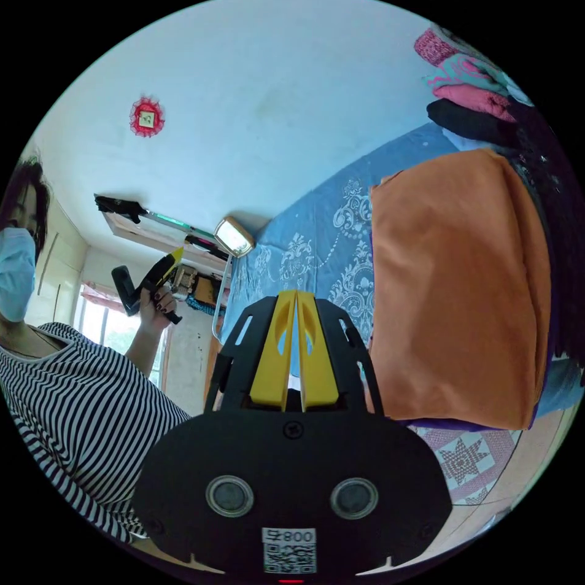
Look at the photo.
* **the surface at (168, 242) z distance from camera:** 2.37 m.
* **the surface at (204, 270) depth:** 3.24 m.
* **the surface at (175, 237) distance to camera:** 1.98 m.
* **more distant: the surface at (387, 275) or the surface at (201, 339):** The surface at (201, 339).
